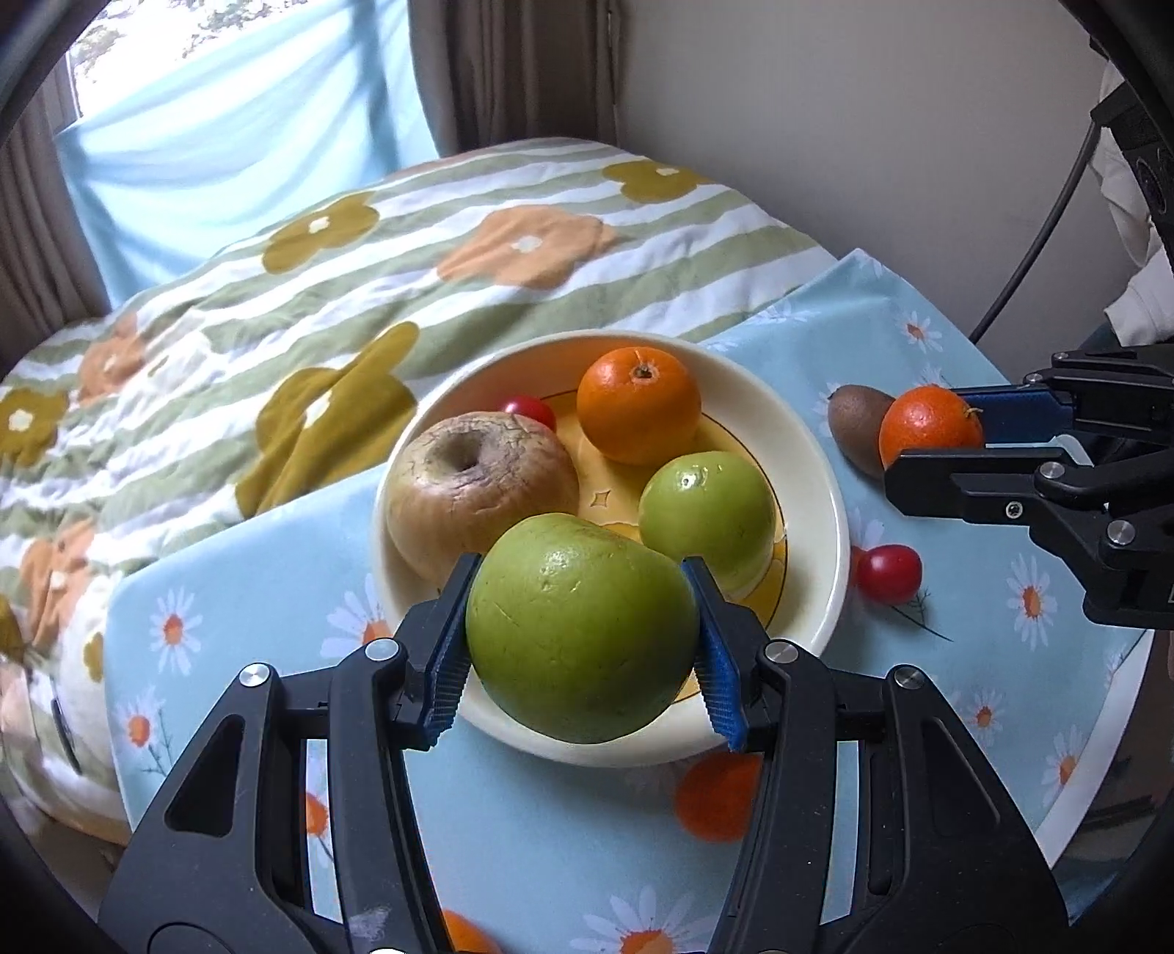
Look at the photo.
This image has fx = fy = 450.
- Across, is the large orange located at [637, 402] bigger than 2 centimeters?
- yep
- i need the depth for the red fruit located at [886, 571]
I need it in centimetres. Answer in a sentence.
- The red fruit located at [886, 571] is at a depth of 16.8 centimeters.
